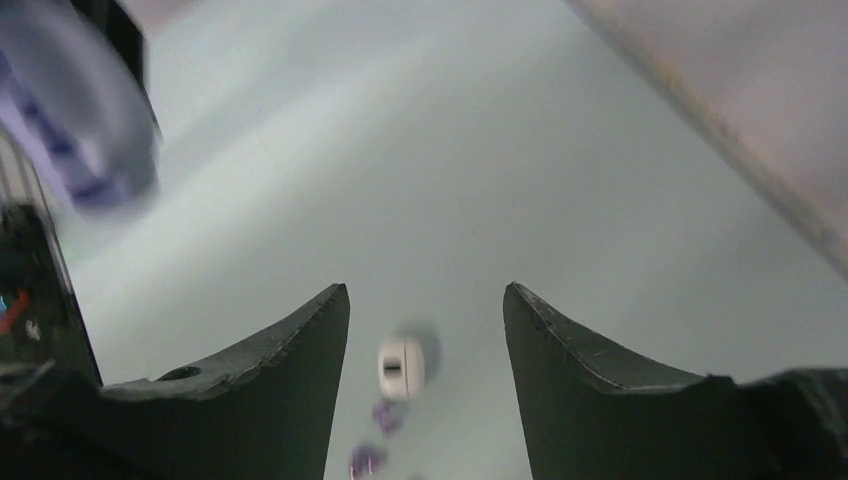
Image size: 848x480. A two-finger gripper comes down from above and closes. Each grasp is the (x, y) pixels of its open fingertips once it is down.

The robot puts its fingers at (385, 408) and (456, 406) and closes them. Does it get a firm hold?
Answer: No

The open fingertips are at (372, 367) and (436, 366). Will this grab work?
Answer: Yes

